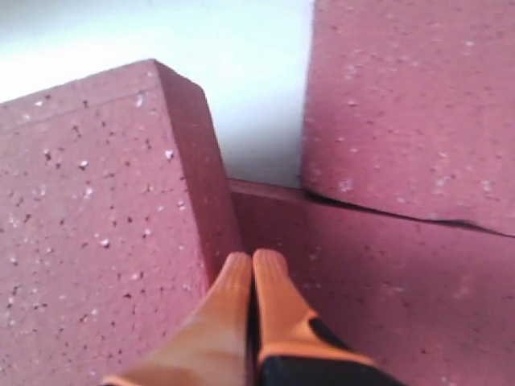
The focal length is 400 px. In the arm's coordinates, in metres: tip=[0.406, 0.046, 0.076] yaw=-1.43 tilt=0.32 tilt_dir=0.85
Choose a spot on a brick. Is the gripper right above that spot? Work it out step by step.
Brick: pixel (113, 247)
Spot straight below the gripper: (276, 240)
Error right in the image ≈ -0.042 m
Error up in the image ≈ 0.010 m
Image right, in the arm's axes = (cos(yaw), sin(yaw)) = (cos(-1.43), sin(-1.43)) = (0.140, -0.990)
Image up, in the arm's axes = (-sin(yaw), cos(yaw)) = (0.990, 0.140)
Move = error right × image right + error up × image up = -0.042 × (0.140, -0.990) + 0.010 × (0.990, 0.140) = (0.004, 0.043) m
Goal = tip + move = (0.406, 0.046) + (0.004, 0.043) = (0.410, 0.089) m
Length of the move = √(0.004² + 0.043²) = 0.043 m
Lined up (within 0.02 m)? 0.043 ≥ 0.02, so no
